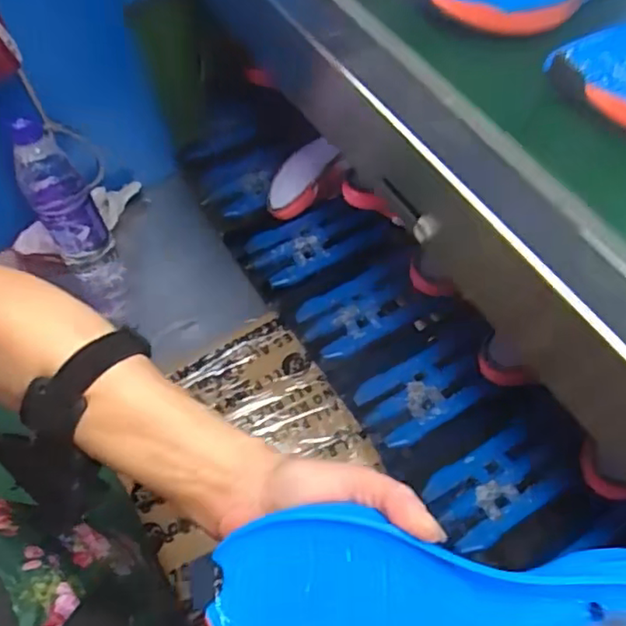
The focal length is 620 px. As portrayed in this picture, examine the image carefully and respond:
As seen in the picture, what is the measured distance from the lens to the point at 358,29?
0.441m

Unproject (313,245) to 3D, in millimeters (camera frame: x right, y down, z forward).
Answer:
(3, -91, 854)

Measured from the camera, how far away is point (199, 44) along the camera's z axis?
774 millimetres

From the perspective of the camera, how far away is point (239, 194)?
0.914m

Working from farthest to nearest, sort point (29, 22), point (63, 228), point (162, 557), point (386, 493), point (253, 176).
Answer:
point (253, 176) → point (29, 22) → point (63, 228) → point (162, 557) → point (386, 493)

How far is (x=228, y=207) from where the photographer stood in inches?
35.77

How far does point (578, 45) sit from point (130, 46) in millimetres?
600

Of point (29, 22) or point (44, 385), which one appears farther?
point (29, 22)

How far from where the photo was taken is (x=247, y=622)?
0.946ft

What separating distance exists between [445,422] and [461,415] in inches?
0.78

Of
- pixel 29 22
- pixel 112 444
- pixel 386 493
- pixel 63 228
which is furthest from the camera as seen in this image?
pixel 29 22

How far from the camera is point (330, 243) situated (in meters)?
0.854

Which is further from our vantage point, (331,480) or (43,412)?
(43,412)

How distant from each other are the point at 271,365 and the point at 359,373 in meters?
0.116

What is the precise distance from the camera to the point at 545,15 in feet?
1.377

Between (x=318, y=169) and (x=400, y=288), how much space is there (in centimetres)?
21.1

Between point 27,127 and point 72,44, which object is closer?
point 27,127

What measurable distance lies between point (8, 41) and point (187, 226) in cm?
33.0

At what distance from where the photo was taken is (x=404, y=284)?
78.3cm

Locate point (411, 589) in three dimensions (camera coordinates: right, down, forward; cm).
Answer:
(4.6, 12.8, 27.4)

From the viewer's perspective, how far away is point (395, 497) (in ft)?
0.932

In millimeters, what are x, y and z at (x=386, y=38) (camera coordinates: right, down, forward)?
(52, -187, 430)

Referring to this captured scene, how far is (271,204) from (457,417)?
399mm
